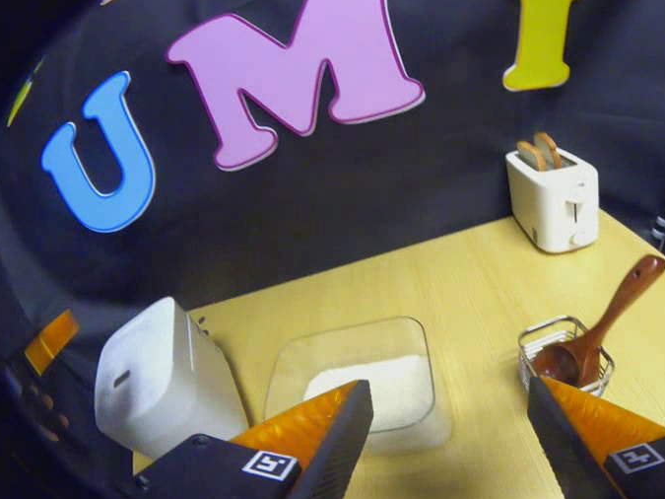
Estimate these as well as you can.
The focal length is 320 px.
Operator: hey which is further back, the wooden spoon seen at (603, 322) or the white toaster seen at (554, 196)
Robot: the white toaster
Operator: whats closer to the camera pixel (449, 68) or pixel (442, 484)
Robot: pixel (442, 484)
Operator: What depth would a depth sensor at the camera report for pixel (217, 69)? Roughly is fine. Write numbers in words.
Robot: thirty-nine centimetres
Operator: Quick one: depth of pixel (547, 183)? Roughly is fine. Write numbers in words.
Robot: forty-one centimetres
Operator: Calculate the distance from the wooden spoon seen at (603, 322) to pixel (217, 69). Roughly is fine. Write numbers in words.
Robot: sixty centimetres
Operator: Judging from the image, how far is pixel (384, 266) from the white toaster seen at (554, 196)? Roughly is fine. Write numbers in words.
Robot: thirty-eight centimetres
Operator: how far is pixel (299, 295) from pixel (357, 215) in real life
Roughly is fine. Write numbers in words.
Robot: twenty-four centimetres
